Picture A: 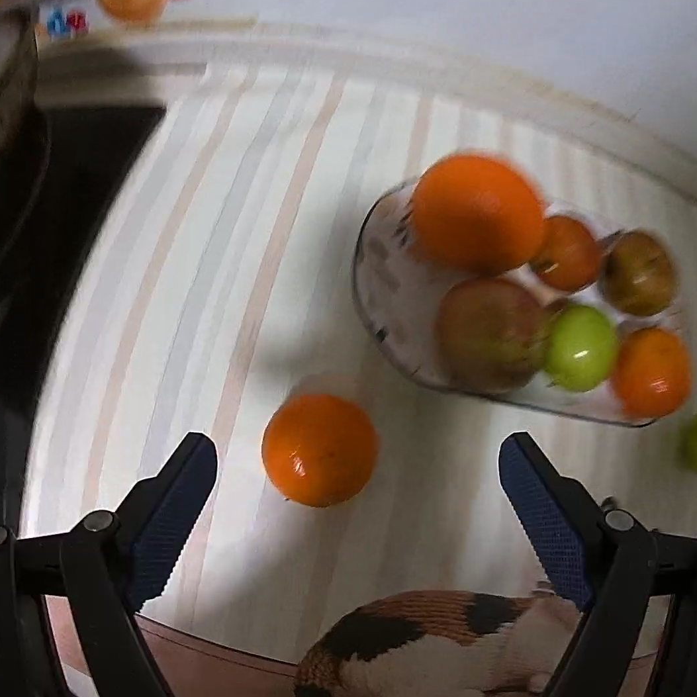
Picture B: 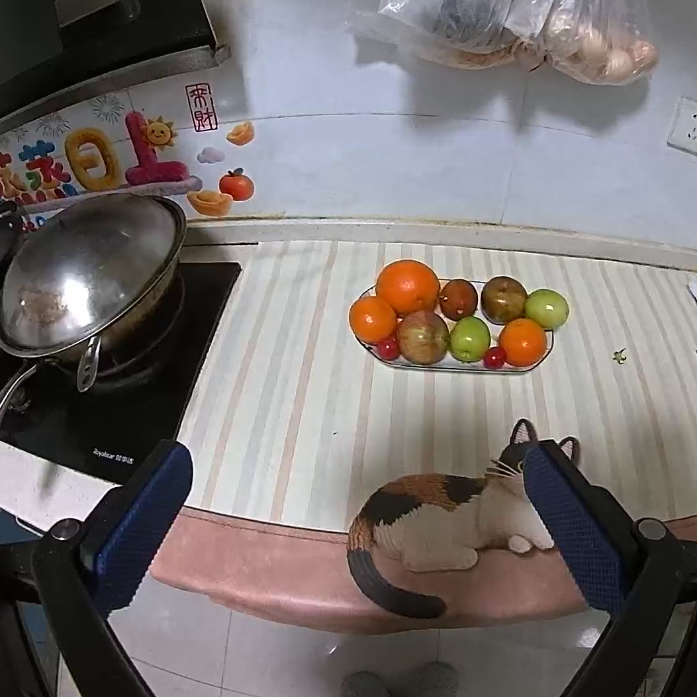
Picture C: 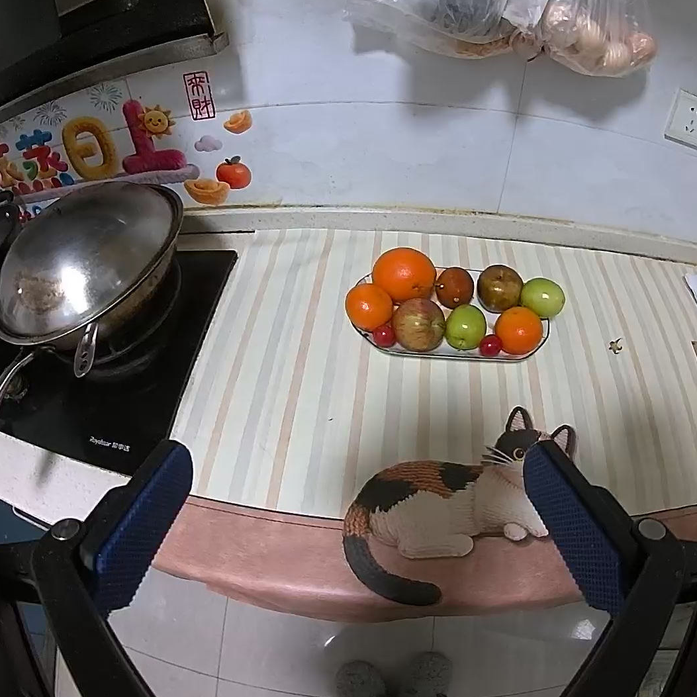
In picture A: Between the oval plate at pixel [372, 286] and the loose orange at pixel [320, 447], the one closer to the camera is the loose orange.
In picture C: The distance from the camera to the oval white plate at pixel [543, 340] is 51.4 cm.
